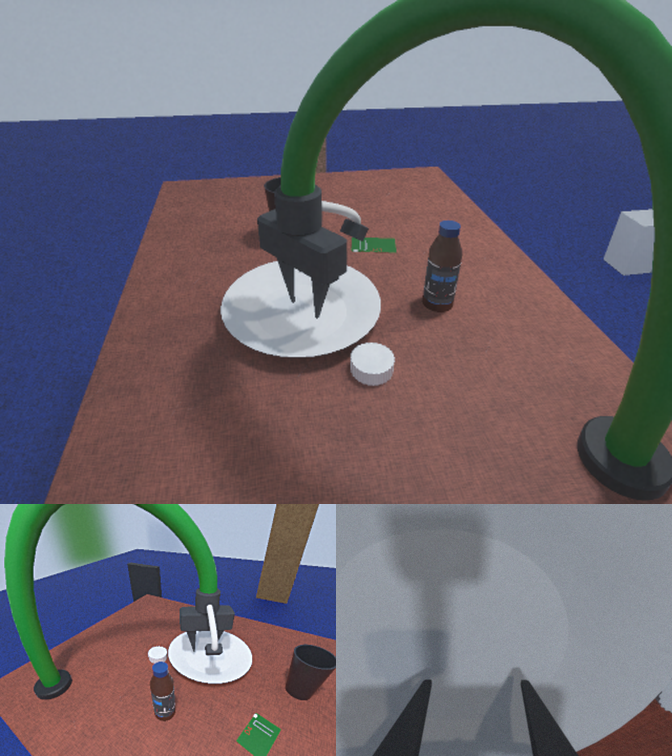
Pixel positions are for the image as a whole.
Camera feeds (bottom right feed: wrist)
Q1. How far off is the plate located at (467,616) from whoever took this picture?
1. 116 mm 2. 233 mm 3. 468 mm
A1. 1

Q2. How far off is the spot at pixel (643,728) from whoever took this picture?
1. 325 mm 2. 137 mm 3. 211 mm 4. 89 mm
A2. 3

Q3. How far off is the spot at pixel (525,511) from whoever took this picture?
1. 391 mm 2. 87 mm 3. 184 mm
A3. 2

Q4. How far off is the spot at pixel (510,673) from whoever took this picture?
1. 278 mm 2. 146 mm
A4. 2

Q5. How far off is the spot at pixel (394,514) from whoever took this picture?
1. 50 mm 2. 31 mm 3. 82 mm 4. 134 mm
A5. 3

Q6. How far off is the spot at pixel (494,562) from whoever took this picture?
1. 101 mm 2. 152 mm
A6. 1

